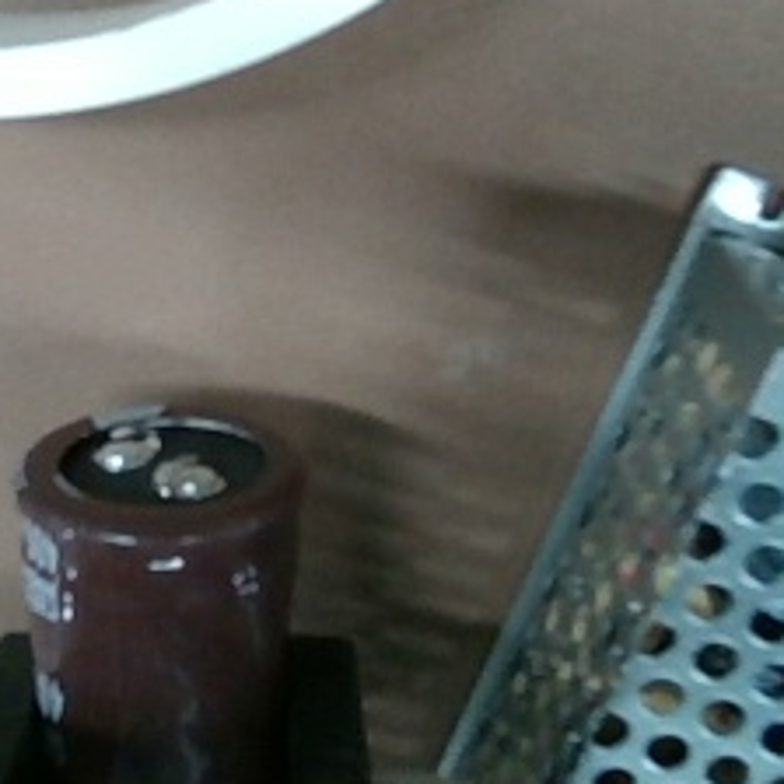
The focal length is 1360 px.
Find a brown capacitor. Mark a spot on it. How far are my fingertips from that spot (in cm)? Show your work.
Where the fingertips would meet: pixel (170, 762), depth ≈ 16.4 cm
Brown capacitor: pixel (162, 516), depth ≈ 12.8 cm
Ahead = object depth − fingertip depth = 12.8 − 16.4 = -3.6 cm
Right of the fingertips ≈ 0.2 cm
Down from the fingertips ≈ -3.7 cm
Distance = √(ahead² + right² + down²) = √((-3.6)² + 0.2² + (-3.7)²) = 5.2 cm
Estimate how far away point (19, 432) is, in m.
0.168
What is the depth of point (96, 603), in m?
0.127
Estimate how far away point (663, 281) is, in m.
0.152
